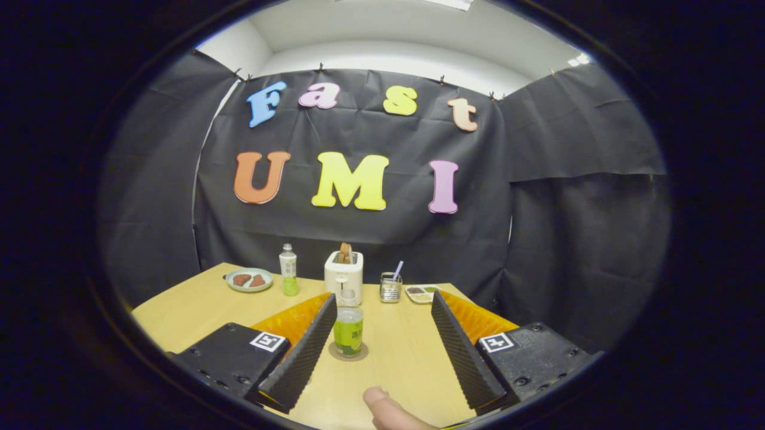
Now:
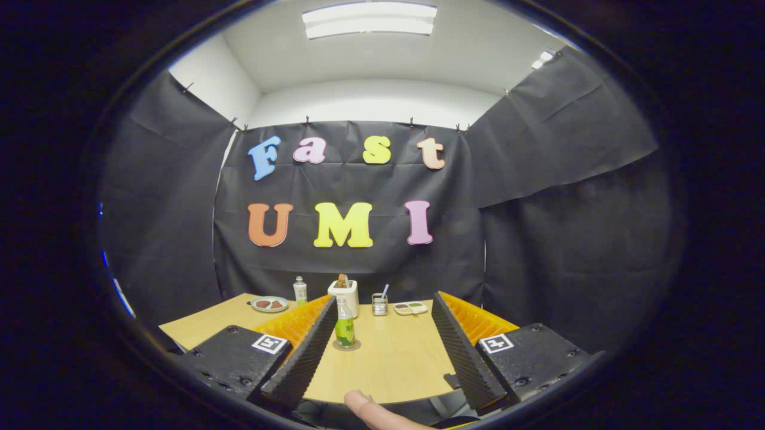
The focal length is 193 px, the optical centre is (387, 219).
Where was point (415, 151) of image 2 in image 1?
[445, 109]
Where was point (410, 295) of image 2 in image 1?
[426, 274]
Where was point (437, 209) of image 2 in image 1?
[465, 175]
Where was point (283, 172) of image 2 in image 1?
[284, 117]
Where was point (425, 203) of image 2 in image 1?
[453, 165]
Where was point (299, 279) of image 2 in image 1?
[287, 249]
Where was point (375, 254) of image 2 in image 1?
[388, 220]
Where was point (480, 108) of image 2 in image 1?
[516, 84]
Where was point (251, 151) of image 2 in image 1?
[250, 98]
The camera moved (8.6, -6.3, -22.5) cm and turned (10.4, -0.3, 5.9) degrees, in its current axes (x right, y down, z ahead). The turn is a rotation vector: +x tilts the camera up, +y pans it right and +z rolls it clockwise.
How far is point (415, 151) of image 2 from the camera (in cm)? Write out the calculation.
In image 1: (445, 109)
Lens distortion: too large to triangulate
Depth: about 129.7 cm
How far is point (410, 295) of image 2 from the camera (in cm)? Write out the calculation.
In image 1: (426, 274)
Lens distortion: too large to triangulate
Depth: about 109.7 cm
